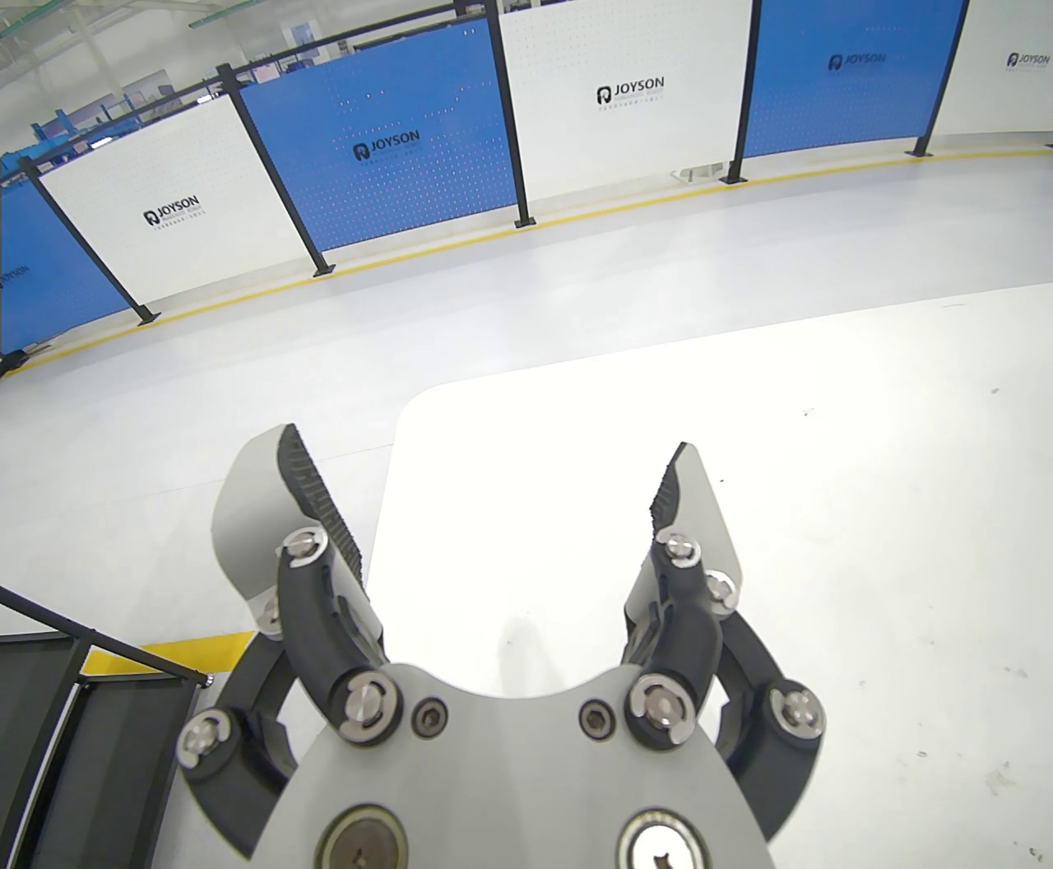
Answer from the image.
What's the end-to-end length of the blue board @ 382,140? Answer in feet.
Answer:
4.2 feet.
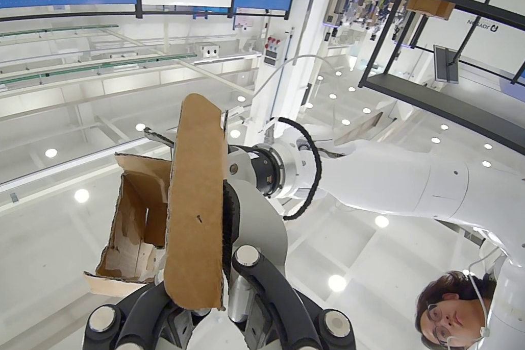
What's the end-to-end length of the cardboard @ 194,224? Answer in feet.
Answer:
0.3 feet.
